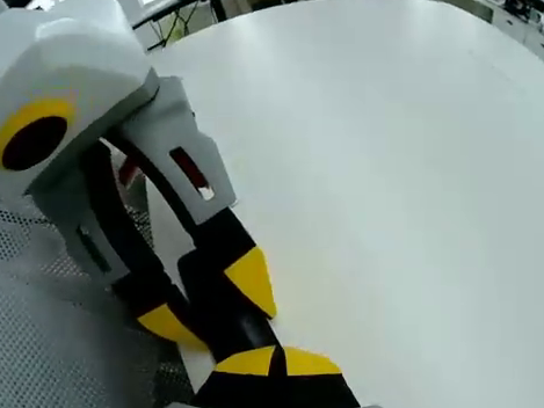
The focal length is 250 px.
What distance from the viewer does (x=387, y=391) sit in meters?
0.101

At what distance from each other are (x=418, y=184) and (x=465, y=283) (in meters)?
0.084

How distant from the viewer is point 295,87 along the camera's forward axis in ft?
0.861

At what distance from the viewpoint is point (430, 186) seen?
6.50 inches

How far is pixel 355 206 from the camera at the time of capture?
6.69 inches

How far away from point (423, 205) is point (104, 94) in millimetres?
196

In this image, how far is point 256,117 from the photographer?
0.244 meters

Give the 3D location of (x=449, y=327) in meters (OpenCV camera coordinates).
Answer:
(0.114, 0.076, 0.111)

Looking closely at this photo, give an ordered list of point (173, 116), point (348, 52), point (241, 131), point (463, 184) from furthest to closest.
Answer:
point (348, 52) > point (241, 131) > point (463, 184) > point (173, 116)

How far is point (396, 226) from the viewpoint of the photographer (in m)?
0.155

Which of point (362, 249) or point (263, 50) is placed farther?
point (263, 50)

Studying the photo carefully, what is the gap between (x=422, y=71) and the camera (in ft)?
0.822

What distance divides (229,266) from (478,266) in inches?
6.68

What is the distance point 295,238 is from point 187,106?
11.0cm

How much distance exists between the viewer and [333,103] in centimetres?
23.5

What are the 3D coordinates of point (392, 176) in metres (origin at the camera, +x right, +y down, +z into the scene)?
(0.095, -0.023, 0.176)

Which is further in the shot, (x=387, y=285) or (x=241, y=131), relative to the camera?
(x=241, y=131)

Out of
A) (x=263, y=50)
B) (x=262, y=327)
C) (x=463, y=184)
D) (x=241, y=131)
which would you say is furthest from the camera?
(x=263, y=50)

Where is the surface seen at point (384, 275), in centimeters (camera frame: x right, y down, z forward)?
(7.2, 4.5, 14.0)

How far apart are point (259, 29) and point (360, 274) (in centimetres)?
50.1

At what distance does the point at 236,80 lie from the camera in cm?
30.0

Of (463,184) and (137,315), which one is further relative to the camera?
(463,184)

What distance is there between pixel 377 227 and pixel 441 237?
0.050 meters
